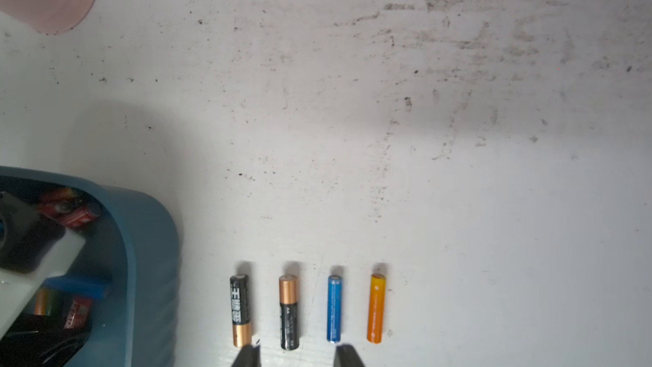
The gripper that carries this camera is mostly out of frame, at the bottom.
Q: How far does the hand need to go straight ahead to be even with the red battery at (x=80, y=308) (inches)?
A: Roughly 4.5 in.
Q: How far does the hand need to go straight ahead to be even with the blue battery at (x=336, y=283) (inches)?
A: Roughly 3.6 in.
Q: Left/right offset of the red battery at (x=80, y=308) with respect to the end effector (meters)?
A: 0.178 m to the left.
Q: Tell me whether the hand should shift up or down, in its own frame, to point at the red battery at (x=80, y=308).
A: Down.
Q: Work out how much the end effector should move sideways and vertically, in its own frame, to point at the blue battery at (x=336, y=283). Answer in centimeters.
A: 3.1 cm to the right; 5.1 cm down.
